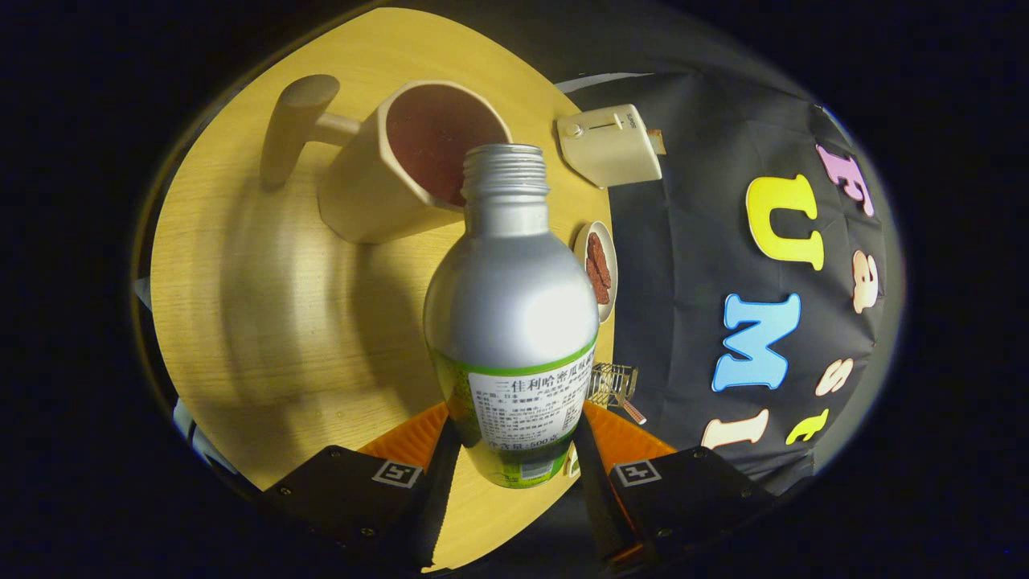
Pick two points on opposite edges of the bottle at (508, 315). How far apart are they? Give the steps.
Actual size ≈ 5.8 cm
Edge pixels: (426, 342), (592, 288)
Size in pixels = √((592 − 426)² + (342 − 288)²) = 175 px
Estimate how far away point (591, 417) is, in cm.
11.7
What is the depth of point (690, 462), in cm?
6.2
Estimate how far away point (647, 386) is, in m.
0.710
